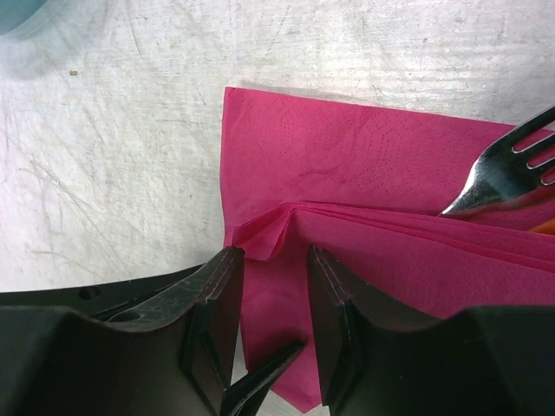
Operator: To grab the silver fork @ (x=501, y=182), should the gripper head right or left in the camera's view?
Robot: right
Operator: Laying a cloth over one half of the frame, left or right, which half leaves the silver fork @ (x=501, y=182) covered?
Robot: right
